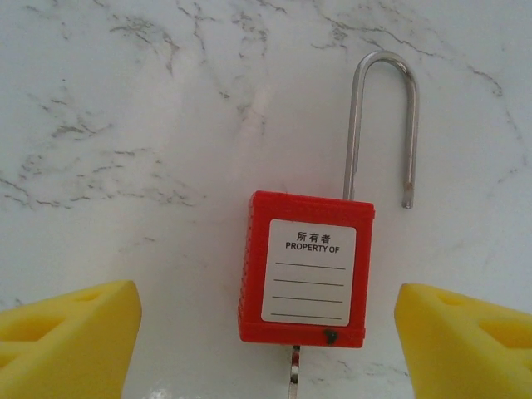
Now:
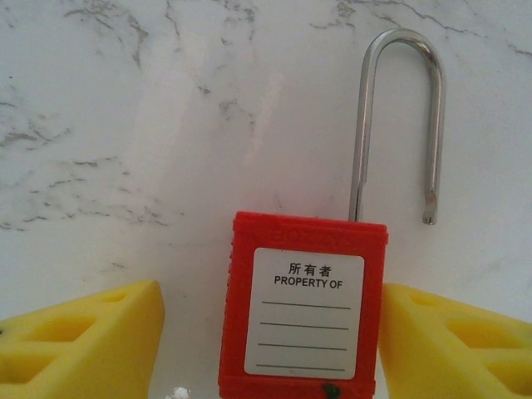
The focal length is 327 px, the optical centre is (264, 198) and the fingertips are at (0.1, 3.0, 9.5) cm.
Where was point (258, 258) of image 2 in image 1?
[272, 228]
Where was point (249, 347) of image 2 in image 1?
[265, 299]
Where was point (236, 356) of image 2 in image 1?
[255, 306]
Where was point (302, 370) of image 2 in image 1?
[308, 318]
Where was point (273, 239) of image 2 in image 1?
[285, 213]
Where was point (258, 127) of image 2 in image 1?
[268, 126]
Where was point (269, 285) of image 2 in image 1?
[281, 249]
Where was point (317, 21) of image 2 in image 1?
[317, 42]
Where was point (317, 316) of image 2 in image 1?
[319, 275]
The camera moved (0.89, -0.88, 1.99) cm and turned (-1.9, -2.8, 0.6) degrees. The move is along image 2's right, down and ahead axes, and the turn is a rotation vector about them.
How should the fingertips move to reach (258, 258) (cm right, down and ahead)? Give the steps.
Same point in image 1: (272, 228)
Lens distortion: small
Without the rotation = (272, 228) rotated by (1.9, 2.8, -0.6) degrees = (288, 217)
Shift in y = 217 - 258 = -41 px
Pixels from centre = 217 - 198 = 19 px
Depth = (focal length × move down - pixels from centre × move ahead) / shift = (327 × (-0.88) - 19 × 1.99) / (-41) = (-287.76 - 37.81) / (-41) = -325.57 / (-41) = 7.9 cm
Right of the camera = (x - centre x) × depth / focal length = (258 - 264) × 7.9 / 327 = -0.1 cm
Down from the camera = (y - centre y) × depth / focal length = (258 - 198) × 7.9 / 327 = 1.4 cm
From the fingertips = (right, down, depth) - fingertips = (-0.1, 1.4, 7.9) - (0.1, 3.0, 9.5) = (-0.2, -1.6, -1.6) cm
Would closing now pinch that exact spot? no
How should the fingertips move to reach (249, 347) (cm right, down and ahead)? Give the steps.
Same point in image 1: (265, 299)
Lens distortion: small
Without the rotation = (265, 299) rotated by (1.9, 2.8, -0.6) degrees = (282, 287)
Shift in y = 287 - 347 = -60 px
Pixels from centre = 287 - 198 = 89 px
Depth = (focal length × move down - pixels from centre × move ahead) / shift = (327 × (-0.88) - 89 × 1.99) / (-60) = (-287.76 - 177.11) / (-60) = -464.87 / (-60) = 7.7 cm
Right of the camera = (x - centre x) × depth / focal length = (249 - 264) × 7.7 / 327 = -0.4 cm
Down from the camera = (y - centre y) × depth / focal length = (347 - 198) × 7.7 / 327 = 3.5 cm
From the fingertips = (right, down, depth) - fingertips = (-0.4, 3.5, 7.7) - (0.1, 3.0, 9.5) = (-0.5, 0.5, -1.8) cm
Would closing now pinch that exact spot? yes
